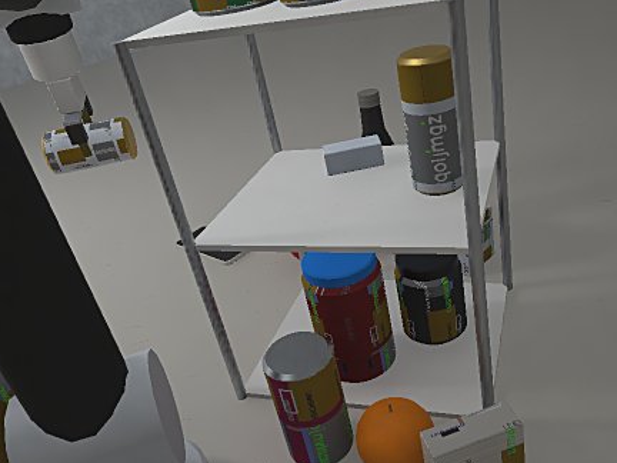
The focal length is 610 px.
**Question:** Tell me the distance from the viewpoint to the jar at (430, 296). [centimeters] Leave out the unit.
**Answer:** 65.8

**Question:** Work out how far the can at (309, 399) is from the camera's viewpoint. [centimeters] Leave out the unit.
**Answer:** 54.4

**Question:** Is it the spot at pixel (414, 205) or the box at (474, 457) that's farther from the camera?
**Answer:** spot at pixel (414, 205)

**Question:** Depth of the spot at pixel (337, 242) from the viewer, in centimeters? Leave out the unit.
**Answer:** 55.3

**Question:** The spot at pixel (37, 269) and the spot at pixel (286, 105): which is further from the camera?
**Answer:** spot at pixel (286, 105)

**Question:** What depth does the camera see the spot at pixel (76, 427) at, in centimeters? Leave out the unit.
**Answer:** 47.8

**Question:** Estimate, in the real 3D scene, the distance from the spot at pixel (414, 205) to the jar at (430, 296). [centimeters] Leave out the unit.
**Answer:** 12.5

